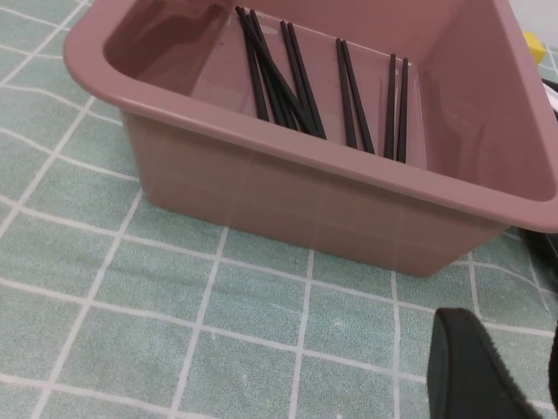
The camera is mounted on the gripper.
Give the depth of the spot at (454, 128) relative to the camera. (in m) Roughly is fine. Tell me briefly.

Approximately 0.35m.

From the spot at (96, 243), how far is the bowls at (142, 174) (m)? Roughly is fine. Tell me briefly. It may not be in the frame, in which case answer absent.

absent

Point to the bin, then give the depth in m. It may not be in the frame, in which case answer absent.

(310, 156), 0.20m

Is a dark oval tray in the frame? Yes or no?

No

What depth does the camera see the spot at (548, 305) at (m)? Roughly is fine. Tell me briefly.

Looks like 0.30m.

